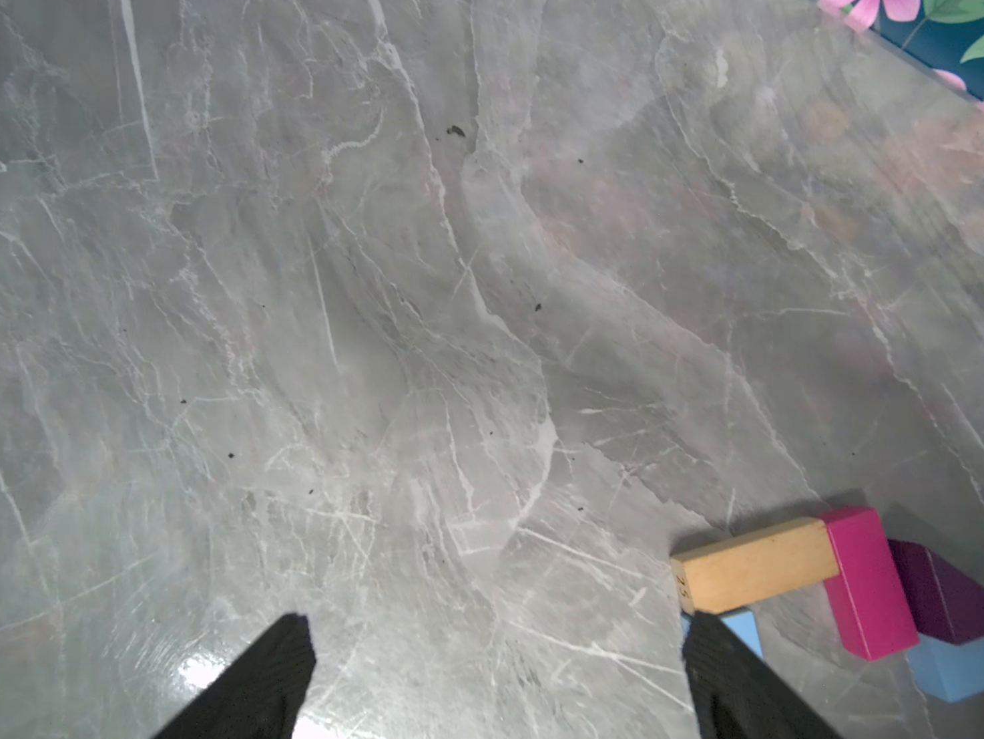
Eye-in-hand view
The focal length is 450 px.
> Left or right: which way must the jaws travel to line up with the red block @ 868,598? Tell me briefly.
From what I can see, right.
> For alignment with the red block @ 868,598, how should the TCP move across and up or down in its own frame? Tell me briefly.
Shift 171 mm right and 94 mm down.
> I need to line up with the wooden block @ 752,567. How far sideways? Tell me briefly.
For the wooden block @ 752,567: 114 mm right.
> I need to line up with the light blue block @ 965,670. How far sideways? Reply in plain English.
217 mm right to line up with the light blue block @ 965,670.
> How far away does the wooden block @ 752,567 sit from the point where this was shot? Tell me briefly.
211 mm or so.
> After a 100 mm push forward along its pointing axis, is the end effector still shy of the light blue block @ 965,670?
nope
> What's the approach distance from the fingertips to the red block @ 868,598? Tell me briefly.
84 mm or so.
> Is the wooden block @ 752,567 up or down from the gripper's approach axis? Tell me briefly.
It's down.
